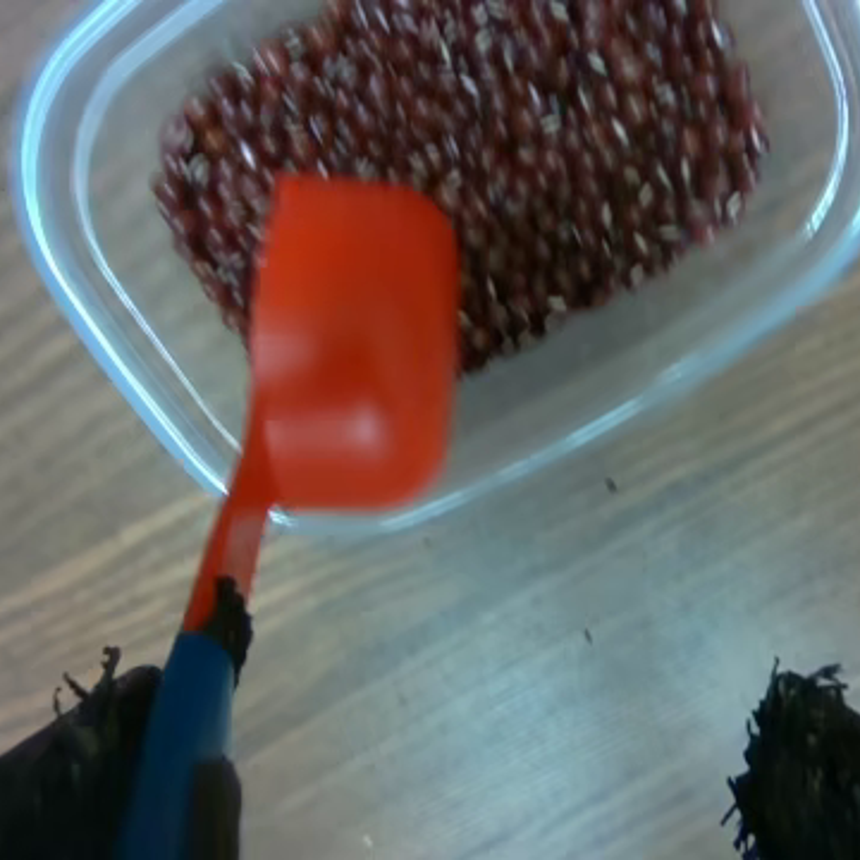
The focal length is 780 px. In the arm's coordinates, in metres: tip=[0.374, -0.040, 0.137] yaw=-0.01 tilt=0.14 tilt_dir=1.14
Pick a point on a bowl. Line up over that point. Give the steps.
Bowl: pixel (636, 349)
Going straight down, the gripper lands at: (458, 401)
Error right in the picture: about 0.053 m
Error up in the picture: about 0.016 m
Picture right, in the arm's axes = (cos(yaw), sin(yaw)) = (cos(-0.01), sin(-0.01)) = (1.000, -0.010)
Picture up, in the arm's axes = (-sin(yaw), cos(yaw)) = (0.010, 1.000)
Move = error right * picture right + error up * picture up = 0.053 * (1.000, -0.010) + 0.016 * (0.010, 1.000) = (0.053, 0.015) m
Target = tip + move = (0.374, -0.040) + (0.053, 0.015) = (0.427, -0.025) m
Distance to move = sqrt(0.053^2 + 0.015^2) = 0.055 m
Lined up before moving (within 0.02 m)? 0.055 >= 0.02, so no
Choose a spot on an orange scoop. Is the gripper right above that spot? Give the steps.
Orange scoop: pixel (354, 311)
Going straight down, the gripper lands at: (458, 401)
Error right in the picture: about -0.020 m
Error up in the picture: about 0.040 m
Picture right, in the arm's axes = (cos(yaw), sin(yaw)) = (cos(-0.01), sin(-0.01)) = (1.000, -0.010)
Picture up, in the arm's axes = (-sin(yaw), cos(yaw)) = (0.010, 1.000)
Move = error right * picture right + error up * picture up = -0.020 * (1.000, -0.010) + 0.040 * (0.010, 1.000) = (-0.020, 0.040) m
Target = tip + move = (0.374, -0.040) + (-0.020, 0.040) = (0.354, 0.000) m
Distance to move = sqrt((-0.020)^2 + 0.040^2) = 0.045 m
Lined up (within 0.02 m)? 0.045 >= 0.02, so no
